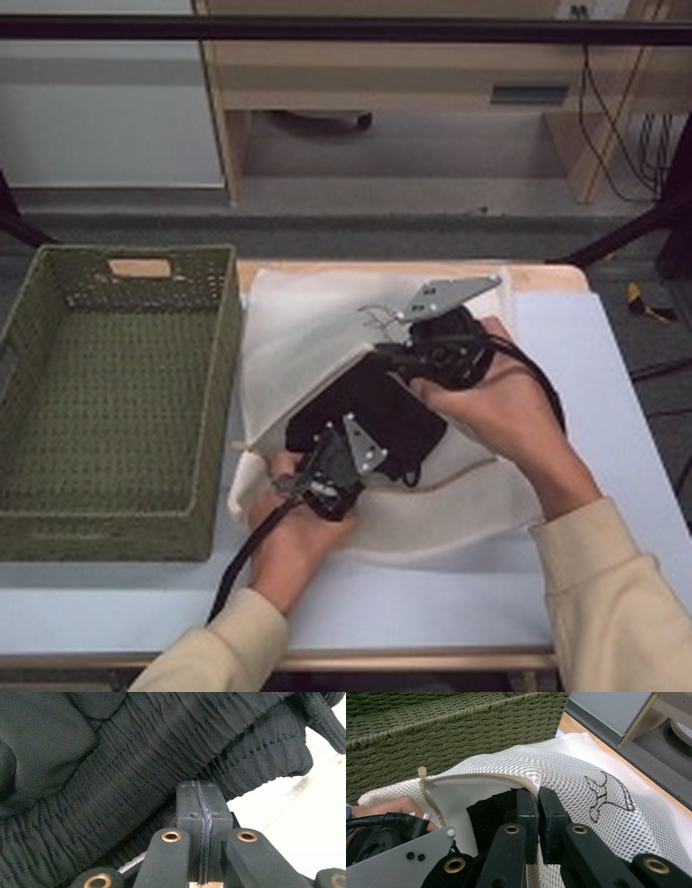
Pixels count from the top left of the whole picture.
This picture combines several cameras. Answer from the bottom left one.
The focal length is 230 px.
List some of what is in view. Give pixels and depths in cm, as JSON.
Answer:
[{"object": "black garment", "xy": [104, 748], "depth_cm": 10.2}]

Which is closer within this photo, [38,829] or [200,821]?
[200,821]

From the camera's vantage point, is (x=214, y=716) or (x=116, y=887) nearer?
(x=116, y=887)

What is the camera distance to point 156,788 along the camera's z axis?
0.334ft

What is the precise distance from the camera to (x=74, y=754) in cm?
9.7

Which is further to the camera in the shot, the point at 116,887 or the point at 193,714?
the point at 193,714

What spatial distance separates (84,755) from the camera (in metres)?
0.100

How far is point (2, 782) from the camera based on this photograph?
0.100m

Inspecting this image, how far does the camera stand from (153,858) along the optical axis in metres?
0.063

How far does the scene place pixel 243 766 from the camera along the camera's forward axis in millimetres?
99

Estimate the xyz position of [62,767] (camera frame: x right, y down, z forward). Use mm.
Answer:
(-48, -10, 100)

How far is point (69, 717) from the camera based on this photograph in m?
0.095

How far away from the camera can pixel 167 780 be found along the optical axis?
101mm

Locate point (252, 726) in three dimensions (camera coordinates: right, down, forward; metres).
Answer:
(0.034, -0.027, 0.098)

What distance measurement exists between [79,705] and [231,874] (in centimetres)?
8.7

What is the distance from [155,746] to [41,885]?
8.1cm

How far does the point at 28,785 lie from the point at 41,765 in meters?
0.012
